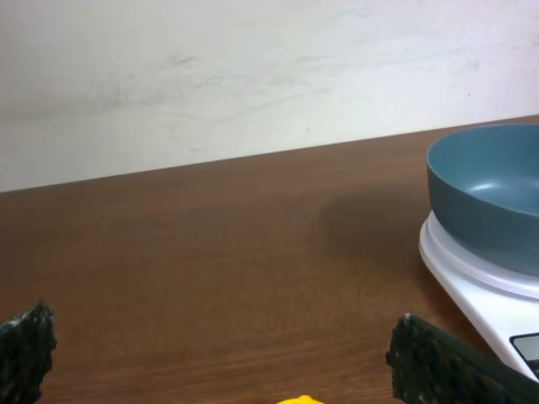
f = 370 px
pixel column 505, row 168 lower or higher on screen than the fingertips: Higher.
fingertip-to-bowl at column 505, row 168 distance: 375 mm.
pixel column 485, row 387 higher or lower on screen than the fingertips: Lower.
